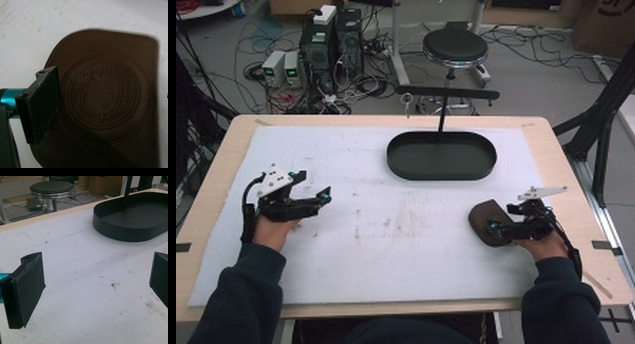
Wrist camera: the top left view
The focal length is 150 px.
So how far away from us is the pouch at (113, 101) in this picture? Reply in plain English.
Close to 9.5 cm.
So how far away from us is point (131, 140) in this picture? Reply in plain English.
Roughly 8.6 cm from the viewpoint.
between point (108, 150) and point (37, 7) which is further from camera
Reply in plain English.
Point (37, 7), I'd say.
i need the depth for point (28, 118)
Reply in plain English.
The depth is 6.8 cm.
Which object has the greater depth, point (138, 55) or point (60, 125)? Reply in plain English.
Point (138, 55) is further.
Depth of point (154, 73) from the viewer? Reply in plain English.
Roughly 10.0 cm.
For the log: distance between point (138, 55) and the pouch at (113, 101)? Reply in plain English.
They're about 3.9 cm apart.
